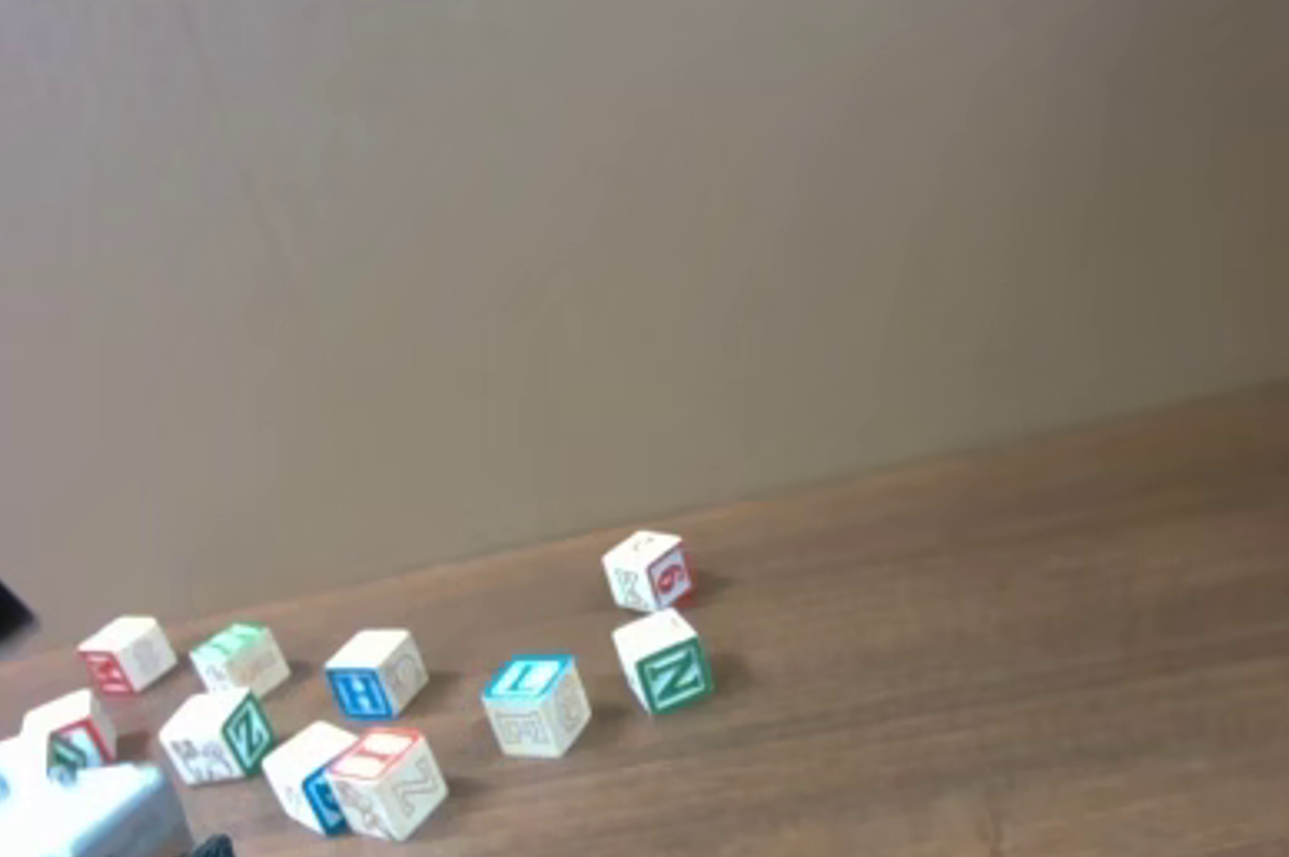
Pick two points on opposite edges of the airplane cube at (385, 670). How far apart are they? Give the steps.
True span ≈ 4.1 cm
Endpoints: (332, 691), (419, 657)
Span in the image = √((419 - 332)² + (691 - 657)²) = 93 px
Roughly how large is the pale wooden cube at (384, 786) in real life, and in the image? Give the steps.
True span ≈ 4.3 cm
Endpoints: (346, 821), (428, 748)
Span in the image = √((428 - 346)² + (821 - 748)²) = 110 px
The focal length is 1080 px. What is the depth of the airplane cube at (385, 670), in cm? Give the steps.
Distance from the camera = focal length · true span / span in the image = 1080 · 4.1 / 93 = 47.6 cm
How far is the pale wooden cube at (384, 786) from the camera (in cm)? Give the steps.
Distance from the camera = focal length · true span / span in the image = 1080 · 4.3 / 110 = 42.2 cm
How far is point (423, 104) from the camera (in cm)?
55.2
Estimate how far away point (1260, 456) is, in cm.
54.9
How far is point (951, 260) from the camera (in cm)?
59.7
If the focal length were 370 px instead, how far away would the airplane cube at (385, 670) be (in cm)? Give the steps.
Distance from the camera = focal length · true span / span in the image = 370 · 4.1 / 93 = 16.3 cm
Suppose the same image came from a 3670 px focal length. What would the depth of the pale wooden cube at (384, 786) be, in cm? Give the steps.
Distance from the camera = focal length · true span / span in the image = 3670 · 4.3 / 110 = 143.5 cm
